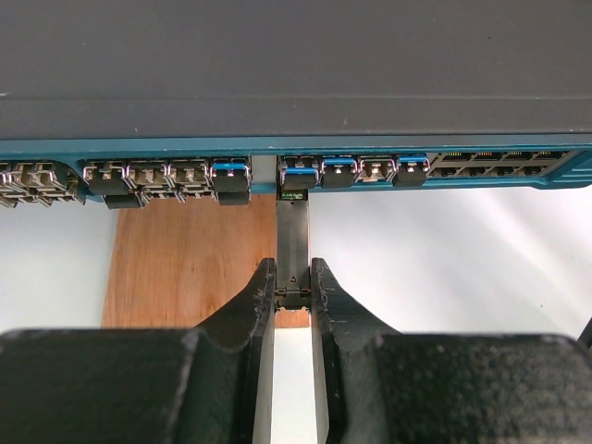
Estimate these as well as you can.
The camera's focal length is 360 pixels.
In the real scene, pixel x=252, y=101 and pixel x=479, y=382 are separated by 0.119 metres, point to point.
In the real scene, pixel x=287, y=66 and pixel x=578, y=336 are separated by 0.510 metres, point to point.
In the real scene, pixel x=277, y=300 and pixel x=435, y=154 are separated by 0.085 metres, point to point.
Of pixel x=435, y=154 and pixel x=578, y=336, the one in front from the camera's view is pixel x=435, y=154.
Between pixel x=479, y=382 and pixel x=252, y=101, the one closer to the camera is pixel x=479, y=382.
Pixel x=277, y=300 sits 0.137 metres from the camera.
